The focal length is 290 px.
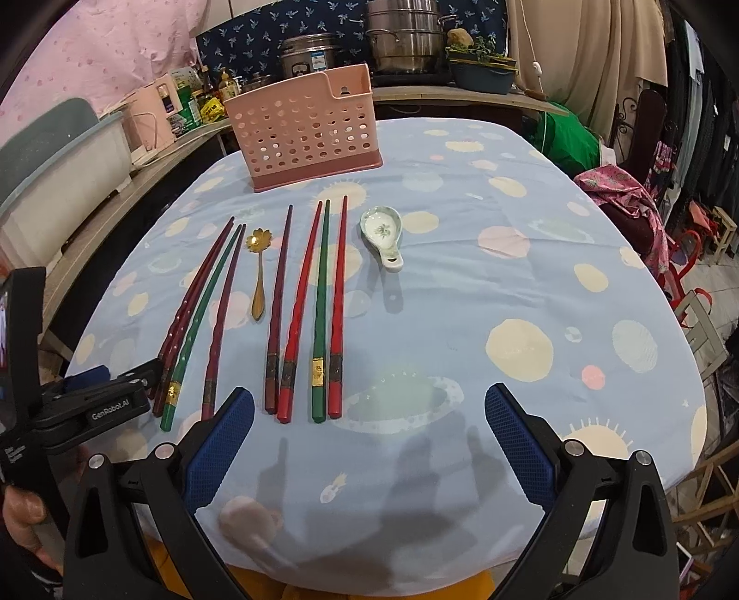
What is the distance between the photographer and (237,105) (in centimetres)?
25.6

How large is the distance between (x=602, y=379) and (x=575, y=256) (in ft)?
0.39

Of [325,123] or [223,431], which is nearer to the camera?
[223,431]

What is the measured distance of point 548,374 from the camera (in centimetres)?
15.1

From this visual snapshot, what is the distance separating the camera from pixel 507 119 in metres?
0.73

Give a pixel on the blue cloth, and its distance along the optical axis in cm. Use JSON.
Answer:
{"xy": [462, 286], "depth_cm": 20.2}

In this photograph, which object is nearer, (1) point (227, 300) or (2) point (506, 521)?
(2) point (506, 521)

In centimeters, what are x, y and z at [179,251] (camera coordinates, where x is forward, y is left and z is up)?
(29.6, 24.1, 7.4)

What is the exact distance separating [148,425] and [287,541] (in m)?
0.14

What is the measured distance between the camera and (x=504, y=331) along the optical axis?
174 mm

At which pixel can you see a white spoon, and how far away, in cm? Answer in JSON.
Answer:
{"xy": [383, 233], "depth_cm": 24.9}

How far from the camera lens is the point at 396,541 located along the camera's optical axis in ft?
0.35

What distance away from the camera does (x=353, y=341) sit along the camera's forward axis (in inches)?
7.32

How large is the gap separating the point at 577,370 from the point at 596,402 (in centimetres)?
2.5

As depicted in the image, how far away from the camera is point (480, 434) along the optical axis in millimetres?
137

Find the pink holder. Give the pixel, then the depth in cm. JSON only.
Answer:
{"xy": [306, 126], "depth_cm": 29.3}

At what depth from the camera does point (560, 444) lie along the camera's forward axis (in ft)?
0.21

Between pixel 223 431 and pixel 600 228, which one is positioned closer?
pixel 223 431

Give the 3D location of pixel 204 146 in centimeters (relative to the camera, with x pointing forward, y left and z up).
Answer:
(63.6, 49.3, 48.5)

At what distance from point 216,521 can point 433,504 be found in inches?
4.90

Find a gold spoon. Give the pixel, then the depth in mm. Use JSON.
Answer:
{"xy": [259, 273], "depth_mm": 242}
